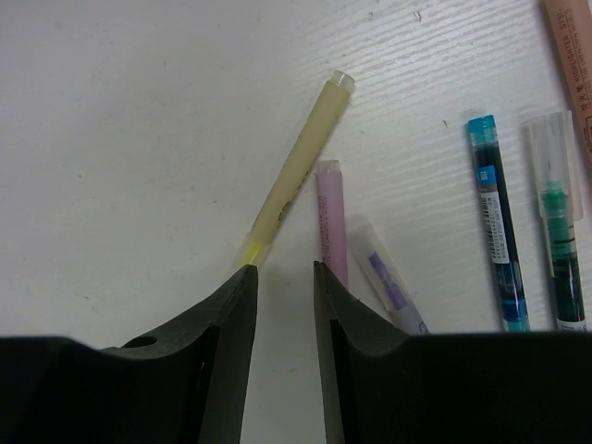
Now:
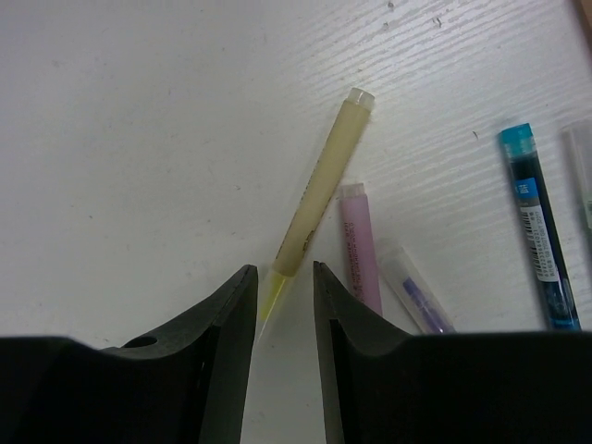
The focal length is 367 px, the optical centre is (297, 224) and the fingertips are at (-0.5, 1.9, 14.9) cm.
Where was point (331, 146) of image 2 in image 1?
[312, 123]
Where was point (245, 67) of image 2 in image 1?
[238, 45]
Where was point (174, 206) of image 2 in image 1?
[161, 172]
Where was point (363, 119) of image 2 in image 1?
[344, 101]
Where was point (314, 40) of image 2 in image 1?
[304, 23]
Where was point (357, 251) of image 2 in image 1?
[328, 223]
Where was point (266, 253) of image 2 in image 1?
[244, 221]
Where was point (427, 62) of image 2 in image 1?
[406, 52]
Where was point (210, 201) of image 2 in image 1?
[196, 169]
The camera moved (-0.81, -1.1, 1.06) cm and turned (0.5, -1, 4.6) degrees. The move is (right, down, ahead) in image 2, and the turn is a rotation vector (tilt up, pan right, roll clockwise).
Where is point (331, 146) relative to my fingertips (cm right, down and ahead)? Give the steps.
Same point in image 1: (312, 123)
Lens distortion: small
Corrected for the turn = (312, 123) rotated by (-0.5, 1, -4.6) degrees = (310, 125)
Disparity in x = 310 - 331 = -21 px
Pixels from centre = 310 - 297 = 13 px
Depth = (focal length × move right - pixels from centre × move ahead) / disparity = (367 × (-0.81) - 13 × 1.06) / (-21) = (-297.27 - 13.78) / (-21) = -311.05 / (-21) = 14.8 cm
Right of the camera = (x - centre x) × depth / focal length = (331 - 297) × 14.8 / 367 = 1.4 cm
Down from the camera = (y - centre y) × depth / focal length = (146 - 224) × 14.8 / 367 = -3.1 cm
From the fingertips = (right, down, depth) - fingertips = (1.4, -3.1, 14.8) - (-0.5, 1.9, 14.9) = (1.9, -5.0, -0.1) cm
If I closed now, would that point be between the fingertips? no
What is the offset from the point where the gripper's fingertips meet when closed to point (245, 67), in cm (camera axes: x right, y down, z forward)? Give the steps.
Same point in image 1: (238, 45)
Lens distortion: small
Corrected for the turn = (238, 45) rotated by (-0.5, 1, -4.6) degrees = (231, 54)
Disparity in x = 231 - 245 = -14 px
Pixels from centre = 231 - 297 = -66 px
Depth = (focal length × move right - pixels from centre × move ahead) / disparity = (367 × (-0.81) - (-66) × 1.06) / (-14) = (-297.27 - (-69.96)) / (-14) = -227.31 / (-14) = 16.2 cm
Right of the camera = (x - centre x) × depth / focal length = (245 - 297) × 16.2 / 367 = -2.3 cm
Down from the camera = (y - centre y) × depth / focal length = (67 - 224) × 16.2 / 367 = -6.9 cm
From the fingertips = (right, down, depth) - fingertips = (-2.3, -6.9, 16.2) - (-0.5, 1.9, 14.9) = (-1.8, -8.8, 1.3) cm
If I closed now, would that point be between the fingertips? no
